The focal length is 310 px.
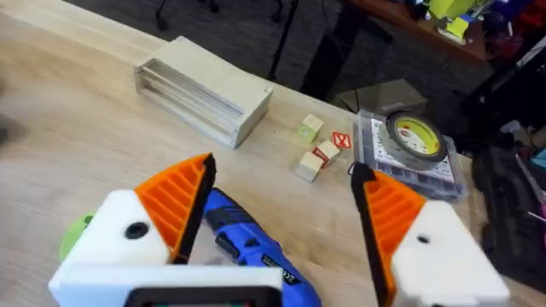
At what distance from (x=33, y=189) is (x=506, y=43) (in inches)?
149.71

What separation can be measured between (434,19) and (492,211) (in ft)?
3.429

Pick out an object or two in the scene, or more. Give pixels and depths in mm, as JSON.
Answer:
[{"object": "bench", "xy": [78, 137], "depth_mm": 420}]

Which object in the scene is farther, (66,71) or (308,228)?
(66,71)

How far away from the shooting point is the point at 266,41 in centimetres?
223.8

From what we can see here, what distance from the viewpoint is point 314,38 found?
8.072 feet

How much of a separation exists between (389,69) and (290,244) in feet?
7.730

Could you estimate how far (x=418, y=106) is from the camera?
213.5cm

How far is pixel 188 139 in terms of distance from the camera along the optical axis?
18.43 inches

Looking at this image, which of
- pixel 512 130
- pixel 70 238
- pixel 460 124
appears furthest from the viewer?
pixel 460 124

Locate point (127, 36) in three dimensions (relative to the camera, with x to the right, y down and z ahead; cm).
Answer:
(-27.1, -20.5, 56.8)

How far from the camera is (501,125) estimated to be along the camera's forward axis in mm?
2213

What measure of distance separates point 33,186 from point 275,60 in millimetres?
1352

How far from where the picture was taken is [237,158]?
472mm

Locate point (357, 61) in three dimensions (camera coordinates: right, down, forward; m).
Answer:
(0.625, -0.669, 2.400)

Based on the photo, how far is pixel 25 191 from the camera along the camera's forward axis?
1.185 feet

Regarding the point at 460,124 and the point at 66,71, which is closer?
the point at 66,71

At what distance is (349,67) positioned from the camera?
2314 mm
